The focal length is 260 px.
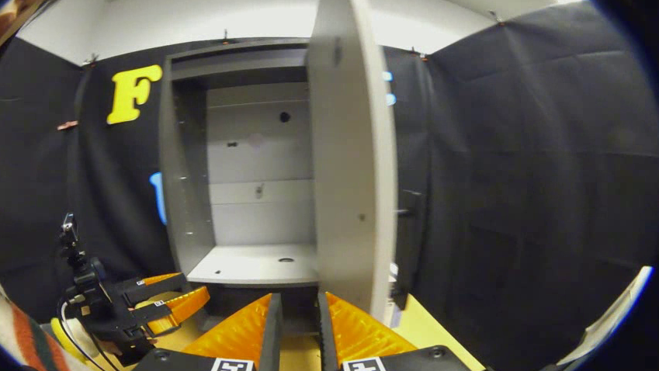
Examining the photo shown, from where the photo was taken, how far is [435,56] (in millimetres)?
1123

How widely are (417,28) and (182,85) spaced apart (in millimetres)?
1462

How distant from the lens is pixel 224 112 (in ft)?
2.381

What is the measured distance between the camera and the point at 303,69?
534mm

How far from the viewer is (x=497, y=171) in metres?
0.825

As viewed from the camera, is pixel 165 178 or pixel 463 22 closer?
pixel 165 178

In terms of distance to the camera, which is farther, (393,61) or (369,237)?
(393,61)

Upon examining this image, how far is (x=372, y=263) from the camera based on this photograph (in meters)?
0.170

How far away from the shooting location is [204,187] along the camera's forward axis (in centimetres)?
67.1

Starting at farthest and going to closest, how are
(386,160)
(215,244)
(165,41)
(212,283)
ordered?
(165,41) → (215,244) → (212,283) → (386,160)

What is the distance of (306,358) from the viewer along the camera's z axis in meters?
0.539

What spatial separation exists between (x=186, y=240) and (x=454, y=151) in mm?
1121

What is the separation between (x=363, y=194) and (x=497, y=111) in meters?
0.966

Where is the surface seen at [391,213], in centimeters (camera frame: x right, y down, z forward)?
(4.3, 2.1, 16.5)

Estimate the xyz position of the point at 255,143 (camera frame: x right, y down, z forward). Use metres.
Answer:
(-0.233, -0.154, 0.754)

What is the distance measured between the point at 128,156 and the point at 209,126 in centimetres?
48.4

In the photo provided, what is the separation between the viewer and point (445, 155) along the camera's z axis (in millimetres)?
1105

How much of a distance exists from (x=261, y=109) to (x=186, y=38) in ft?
2.462

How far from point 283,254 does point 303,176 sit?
0.287 meters

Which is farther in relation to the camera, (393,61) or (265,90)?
(393,61)

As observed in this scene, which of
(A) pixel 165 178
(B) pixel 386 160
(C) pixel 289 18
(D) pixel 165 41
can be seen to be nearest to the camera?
(B) pixel 386 160

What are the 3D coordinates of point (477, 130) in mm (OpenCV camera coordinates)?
(648, -260, 916)

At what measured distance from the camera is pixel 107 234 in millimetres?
785
